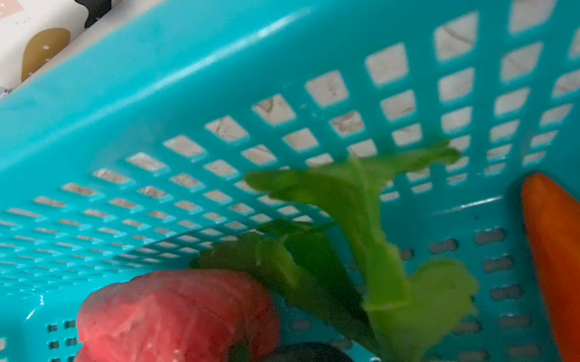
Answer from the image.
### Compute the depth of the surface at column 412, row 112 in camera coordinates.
Looks like 7.8 centimeters.

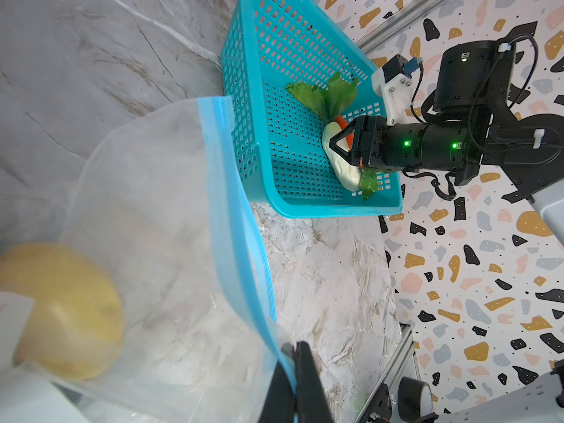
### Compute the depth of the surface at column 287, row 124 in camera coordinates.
Looks like 40.8 centimeters.

